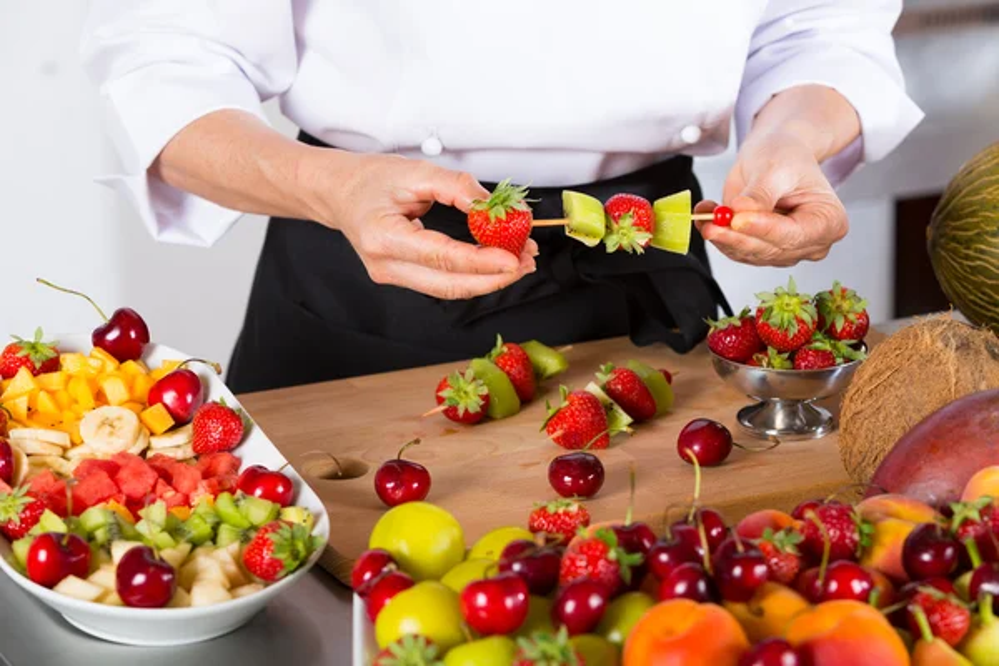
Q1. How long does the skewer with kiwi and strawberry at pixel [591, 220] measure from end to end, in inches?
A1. 7.0in

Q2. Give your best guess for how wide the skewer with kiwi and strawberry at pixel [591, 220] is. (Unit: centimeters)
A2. 3.4cm

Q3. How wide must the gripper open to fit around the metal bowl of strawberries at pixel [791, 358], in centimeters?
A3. 12.4cm

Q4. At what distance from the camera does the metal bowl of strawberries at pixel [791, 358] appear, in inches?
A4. 59.8in

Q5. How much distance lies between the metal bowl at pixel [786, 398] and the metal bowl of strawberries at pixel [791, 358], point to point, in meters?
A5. 0.029m

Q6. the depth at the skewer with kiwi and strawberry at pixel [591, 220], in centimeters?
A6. 144.7cm

